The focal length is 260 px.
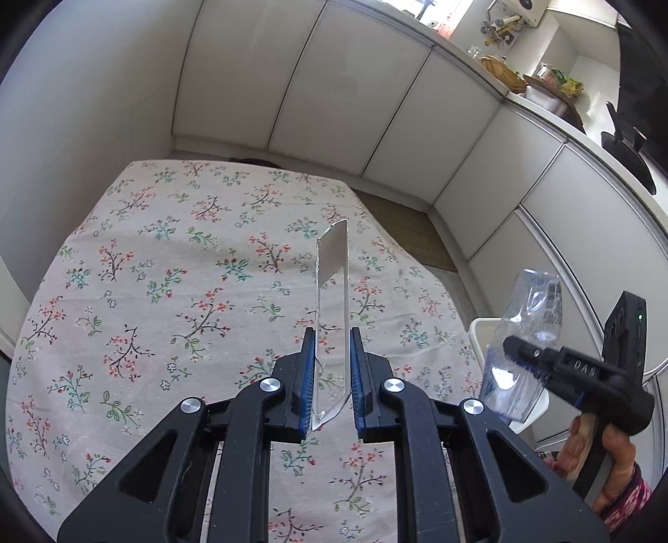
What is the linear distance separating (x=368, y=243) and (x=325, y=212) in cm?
8.8

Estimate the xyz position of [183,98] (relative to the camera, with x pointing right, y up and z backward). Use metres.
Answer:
(-0.538, 0.623, -0.649)

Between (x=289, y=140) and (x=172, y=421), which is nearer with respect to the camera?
(x=172, y=421)

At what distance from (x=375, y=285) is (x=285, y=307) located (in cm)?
14.1

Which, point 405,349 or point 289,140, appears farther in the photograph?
point 289,140

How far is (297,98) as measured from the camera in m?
0.743

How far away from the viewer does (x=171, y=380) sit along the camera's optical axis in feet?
0.590

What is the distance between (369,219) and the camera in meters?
0.471

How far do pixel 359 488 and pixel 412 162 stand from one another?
43.19 inches

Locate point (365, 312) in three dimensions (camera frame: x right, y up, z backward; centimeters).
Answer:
(3.9, -5.2, -32.2)

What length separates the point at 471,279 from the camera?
0.926m

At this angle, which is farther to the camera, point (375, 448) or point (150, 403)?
point (375, 448)

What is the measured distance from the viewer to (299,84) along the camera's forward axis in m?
0.704

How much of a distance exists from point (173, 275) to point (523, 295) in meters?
0.372

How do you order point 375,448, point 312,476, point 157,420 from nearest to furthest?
point 157,420 → point 312,476 → point 375,448

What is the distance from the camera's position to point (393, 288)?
14.52 inches

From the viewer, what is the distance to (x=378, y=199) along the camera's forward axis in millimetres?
1125

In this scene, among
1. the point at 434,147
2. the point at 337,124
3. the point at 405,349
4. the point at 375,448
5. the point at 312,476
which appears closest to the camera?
the point at 312,476

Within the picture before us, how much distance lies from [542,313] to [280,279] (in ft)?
0.962

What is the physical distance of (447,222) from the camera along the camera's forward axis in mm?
1070

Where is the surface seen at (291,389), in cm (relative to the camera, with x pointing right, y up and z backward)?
(-1.4, -3.8, -7.7)

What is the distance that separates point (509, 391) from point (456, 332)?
0.576 ft

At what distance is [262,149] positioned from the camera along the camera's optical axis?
2.908 feet
